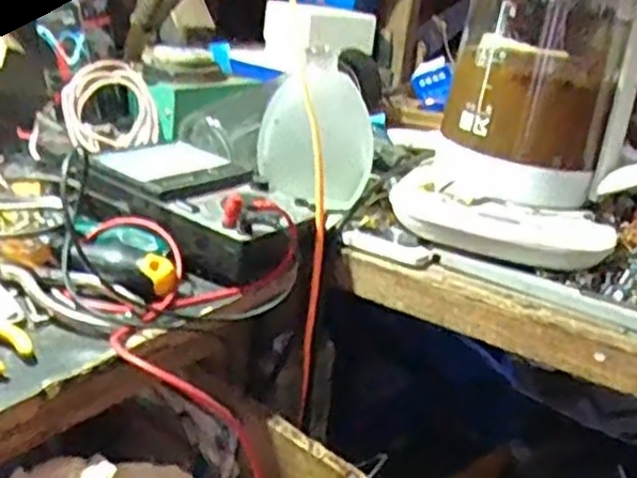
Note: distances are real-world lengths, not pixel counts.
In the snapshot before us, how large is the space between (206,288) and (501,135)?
0.266 m

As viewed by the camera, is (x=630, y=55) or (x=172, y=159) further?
(x=172, y=159)

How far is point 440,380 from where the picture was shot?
839 millimetres

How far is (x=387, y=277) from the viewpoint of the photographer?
568 mm

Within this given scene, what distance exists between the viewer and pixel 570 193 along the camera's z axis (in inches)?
23.43

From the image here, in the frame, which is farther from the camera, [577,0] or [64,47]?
[64,47]

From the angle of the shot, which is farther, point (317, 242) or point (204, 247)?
point (317, 242)

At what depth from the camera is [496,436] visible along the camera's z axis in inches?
32.58

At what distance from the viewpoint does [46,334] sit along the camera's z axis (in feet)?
1.476

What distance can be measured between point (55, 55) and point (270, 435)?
41.0 centimetres

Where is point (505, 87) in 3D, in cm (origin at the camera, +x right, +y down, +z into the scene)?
(14.3, -11.7, 58.6)

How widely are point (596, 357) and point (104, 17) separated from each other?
523 millimetres

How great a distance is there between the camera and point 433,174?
61.0 cm

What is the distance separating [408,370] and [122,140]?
39.8 cm

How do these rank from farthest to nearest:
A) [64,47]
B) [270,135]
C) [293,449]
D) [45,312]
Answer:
[64,47], [270,135], [293,449], [45,312]

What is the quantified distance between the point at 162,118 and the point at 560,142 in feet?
1.158

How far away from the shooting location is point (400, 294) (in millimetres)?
564

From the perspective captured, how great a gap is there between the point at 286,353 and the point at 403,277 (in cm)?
12.7

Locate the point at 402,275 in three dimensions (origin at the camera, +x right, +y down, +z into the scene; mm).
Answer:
(62, 27, 562)

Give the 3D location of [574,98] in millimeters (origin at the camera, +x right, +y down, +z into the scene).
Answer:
(194, -106, 579)

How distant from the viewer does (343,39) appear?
821mm

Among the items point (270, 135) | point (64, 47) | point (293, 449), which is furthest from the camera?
point (64, 47)

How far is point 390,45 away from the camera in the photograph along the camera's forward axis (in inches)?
43.95
